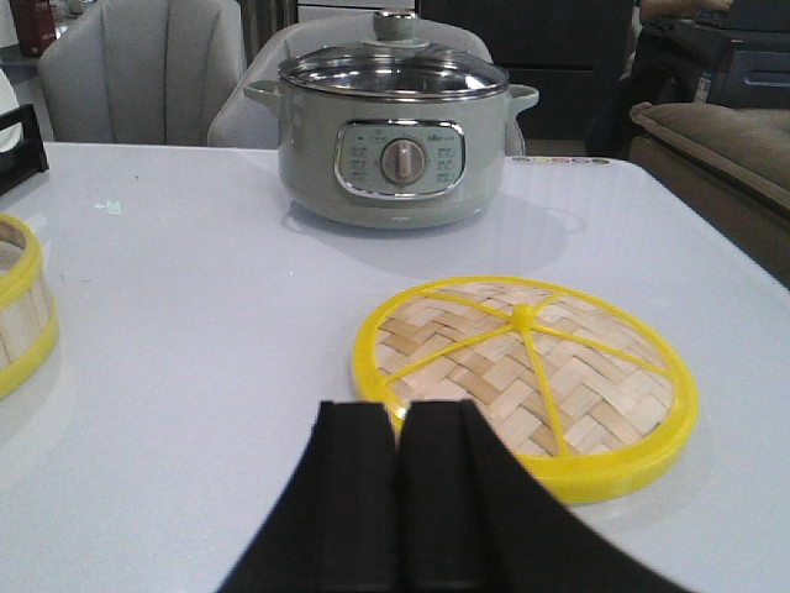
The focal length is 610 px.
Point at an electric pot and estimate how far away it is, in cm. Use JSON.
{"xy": [393, 120], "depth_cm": 54.4}
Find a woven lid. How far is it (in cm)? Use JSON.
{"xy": [580, 388], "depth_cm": 35.9}
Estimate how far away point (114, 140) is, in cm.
151.2
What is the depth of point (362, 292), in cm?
51.6
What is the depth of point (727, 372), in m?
0.434
